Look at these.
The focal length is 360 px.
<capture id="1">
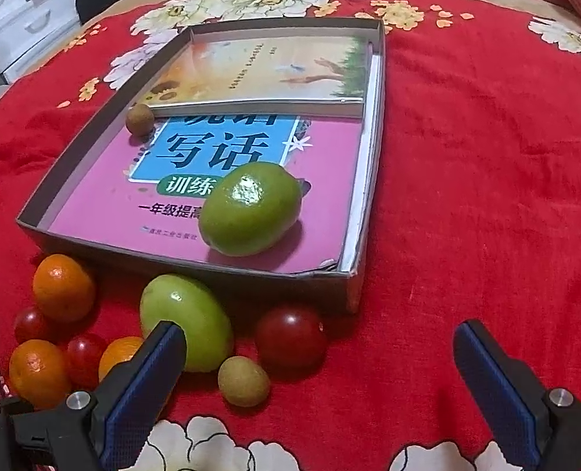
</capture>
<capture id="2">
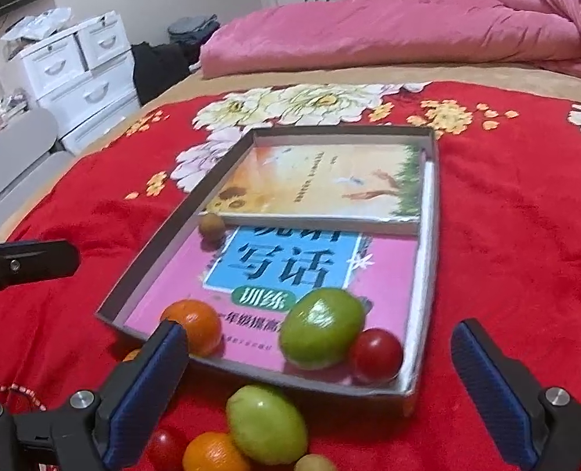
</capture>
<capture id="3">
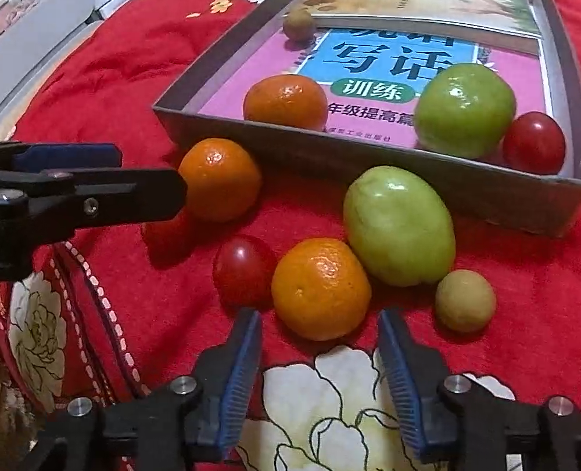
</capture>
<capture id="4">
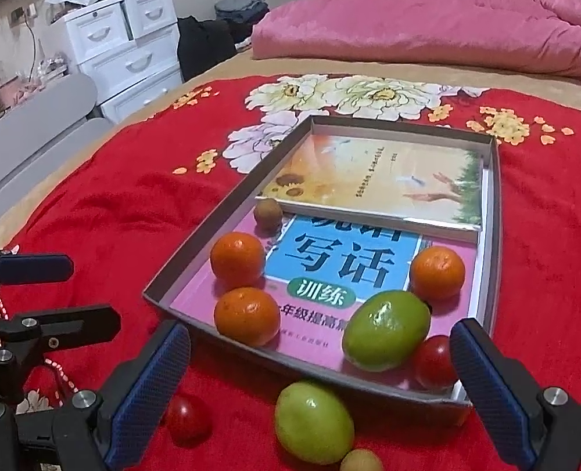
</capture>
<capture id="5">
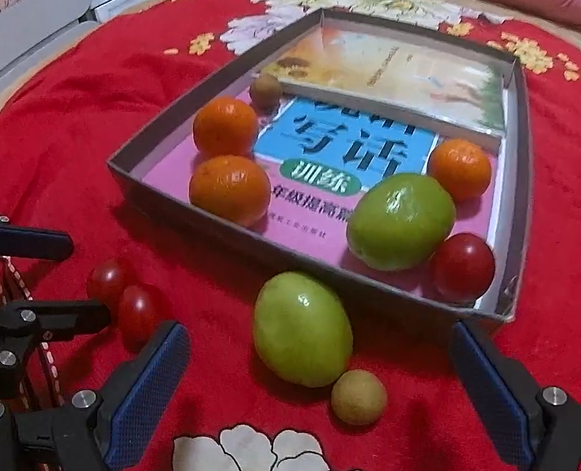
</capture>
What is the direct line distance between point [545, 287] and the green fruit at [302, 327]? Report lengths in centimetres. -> 12.9
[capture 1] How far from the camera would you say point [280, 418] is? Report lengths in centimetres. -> 14.1
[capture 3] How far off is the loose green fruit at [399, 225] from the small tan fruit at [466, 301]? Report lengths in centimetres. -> 3.7
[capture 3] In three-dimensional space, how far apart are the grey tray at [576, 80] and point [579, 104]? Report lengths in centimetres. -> 2.1
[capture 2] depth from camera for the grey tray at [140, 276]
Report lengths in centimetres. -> 27.9
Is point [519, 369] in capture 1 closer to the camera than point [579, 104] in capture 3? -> Yes.
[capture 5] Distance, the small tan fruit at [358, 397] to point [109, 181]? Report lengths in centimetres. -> 20.9
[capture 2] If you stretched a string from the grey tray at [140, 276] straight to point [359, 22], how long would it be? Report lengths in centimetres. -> 69.7
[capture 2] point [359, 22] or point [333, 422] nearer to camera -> point [333, 422]
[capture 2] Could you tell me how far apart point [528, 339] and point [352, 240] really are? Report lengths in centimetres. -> 15.5
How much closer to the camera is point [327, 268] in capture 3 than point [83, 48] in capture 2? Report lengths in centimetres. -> 105.2
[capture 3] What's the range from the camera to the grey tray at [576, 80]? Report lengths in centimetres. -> 12.8
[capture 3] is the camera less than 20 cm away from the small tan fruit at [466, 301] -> Yes.
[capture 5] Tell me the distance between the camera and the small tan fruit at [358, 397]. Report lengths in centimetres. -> 12.7
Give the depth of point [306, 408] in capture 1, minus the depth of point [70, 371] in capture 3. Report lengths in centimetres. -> -2.5
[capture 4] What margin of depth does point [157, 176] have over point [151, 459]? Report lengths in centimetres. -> 22.5
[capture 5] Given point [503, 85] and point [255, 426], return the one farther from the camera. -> point [503, 85]
